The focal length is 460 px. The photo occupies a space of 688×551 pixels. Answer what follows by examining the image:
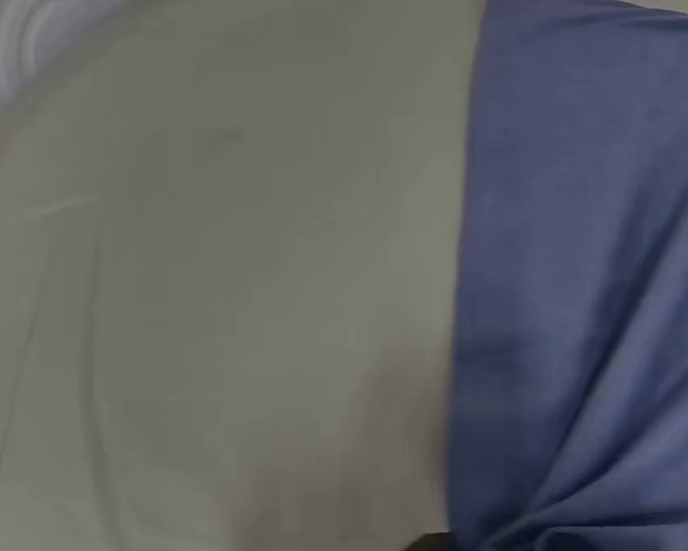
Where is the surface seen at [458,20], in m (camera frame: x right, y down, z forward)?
(0.082, -0.226, 0.361)

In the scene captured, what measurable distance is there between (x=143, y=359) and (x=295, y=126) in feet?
0.532

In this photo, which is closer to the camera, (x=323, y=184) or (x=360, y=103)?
(x=323, y=184)

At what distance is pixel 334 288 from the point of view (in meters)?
0.194

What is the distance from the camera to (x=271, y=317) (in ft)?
0.634

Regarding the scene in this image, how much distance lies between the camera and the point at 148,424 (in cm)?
17.8

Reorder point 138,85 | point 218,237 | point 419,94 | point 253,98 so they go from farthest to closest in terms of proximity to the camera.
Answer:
1. point 138,85
2. point 253,98
3. point 419,94
4. point 218,237

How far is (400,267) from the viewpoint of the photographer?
19.2 cm

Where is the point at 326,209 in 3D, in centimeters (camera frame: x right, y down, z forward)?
(-0.9, -3.2, 22.5)

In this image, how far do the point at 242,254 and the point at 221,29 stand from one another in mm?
377

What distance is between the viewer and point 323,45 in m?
0.367

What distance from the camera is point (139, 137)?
0.338m

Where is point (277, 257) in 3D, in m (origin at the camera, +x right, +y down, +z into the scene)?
(-0.031, -0.009, 0.213)

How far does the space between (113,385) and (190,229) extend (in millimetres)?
89

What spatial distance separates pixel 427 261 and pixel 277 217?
0.082 m

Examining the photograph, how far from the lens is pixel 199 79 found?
1.250 ft

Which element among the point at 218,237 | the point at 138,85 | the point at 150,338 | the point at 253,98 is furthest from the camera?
the point at 138,85

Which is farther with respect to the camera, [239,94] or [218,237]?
[239,94]

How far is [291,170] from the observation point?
25.2 cm

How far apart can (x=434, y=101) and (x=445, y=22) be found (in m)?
0.148

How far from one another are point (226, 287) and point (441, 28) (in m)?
0.282

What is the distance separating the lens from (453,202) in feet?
0.693
